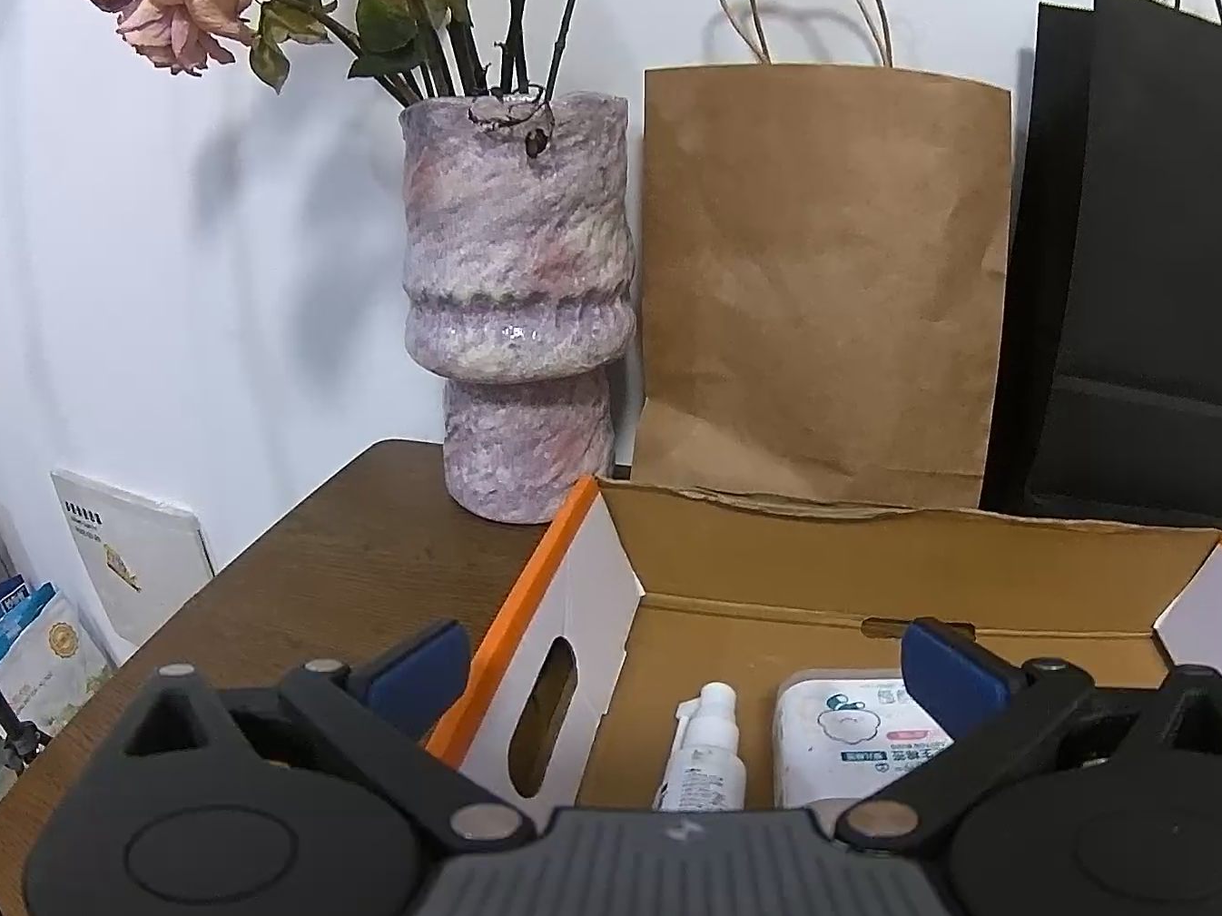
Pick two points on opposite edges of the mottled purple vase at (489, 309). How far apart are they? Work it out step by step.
Actual span ≈ 12.4 cm
Opposite edges: (409, 312), (632, 305)
Span in pixels = √((632 - 409)² + (312 - 305)²) = 223 px
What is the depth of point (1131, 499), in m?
0.305
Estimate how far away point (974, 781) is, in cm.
6.5
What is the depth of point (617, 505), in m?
0.307
